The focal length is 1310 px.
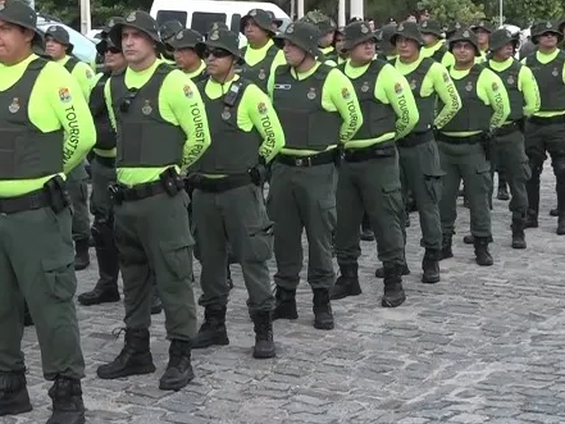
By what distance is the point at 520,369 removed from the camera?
7.74m

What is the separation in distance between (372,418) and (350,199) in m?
2.94

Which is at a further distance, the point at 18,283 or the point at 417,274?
the point at 417,274

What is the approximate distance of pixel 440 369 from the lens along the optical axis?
308 inches

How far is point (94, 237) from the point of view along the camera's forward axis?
9.56 metres

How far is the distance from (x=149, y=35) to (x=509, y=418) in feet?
9.06

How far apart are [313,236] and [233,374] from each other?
4.74 feet

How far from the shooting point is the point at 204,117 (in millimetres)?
7168

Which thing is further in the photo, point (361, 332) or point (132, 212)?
point (361, 332)

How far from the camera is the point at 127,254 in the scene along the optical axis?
7335 mm

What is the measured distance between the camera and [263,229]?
26.0 feet

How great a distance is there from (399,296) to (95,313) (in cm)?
218

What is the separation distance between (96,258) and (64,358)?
4.00 meters

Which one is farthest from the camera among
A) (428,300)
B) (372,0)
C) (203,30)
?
(372,0)

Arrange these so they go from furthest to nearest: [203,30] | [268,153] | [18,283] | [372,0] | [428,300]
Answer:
[372,0], [203,30], [428,300], [268,153], [18,283]

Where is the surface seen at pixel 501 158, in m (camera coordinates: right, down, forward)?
(1.99, -0.49, 12.00)

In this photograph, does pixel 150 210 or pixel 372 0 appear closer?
pixel 150 210

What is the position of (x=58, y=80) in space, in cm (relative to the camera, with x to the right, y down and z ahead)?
(-110, -65, 635)

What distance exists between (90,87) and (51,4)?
185ft

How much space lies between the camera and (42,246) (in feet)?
20.9

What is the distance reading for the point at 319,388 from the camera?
290 inches

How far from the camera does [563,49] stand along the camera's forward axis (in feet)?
42.2

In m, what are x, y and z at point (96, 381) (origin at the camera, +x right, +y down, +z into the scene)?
(-1.06, 0.96, 7.45)
